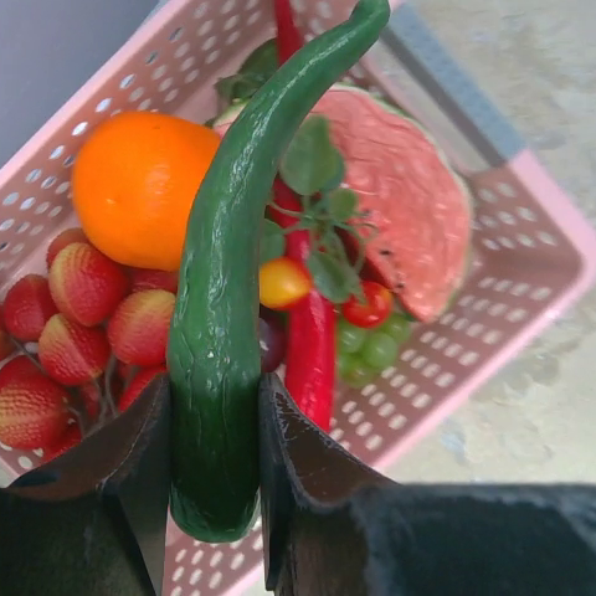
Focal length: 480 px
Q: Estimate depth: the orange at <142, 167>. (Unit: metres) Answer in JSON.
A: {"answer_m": 0.197}
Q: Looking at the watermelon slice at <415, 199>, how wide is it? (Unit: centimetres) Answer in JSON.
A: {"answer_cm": 4.5}
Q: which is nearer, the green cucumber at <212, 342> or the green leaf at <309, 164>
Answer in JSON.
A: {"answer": "green cucumber"}
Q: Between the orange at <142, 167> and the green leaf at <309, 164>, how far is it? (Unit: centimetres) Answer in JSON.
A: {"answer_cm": 7.3}
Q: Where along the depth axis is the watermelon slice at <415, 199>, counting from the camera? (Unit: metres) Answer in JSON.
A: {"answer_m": 0.234}
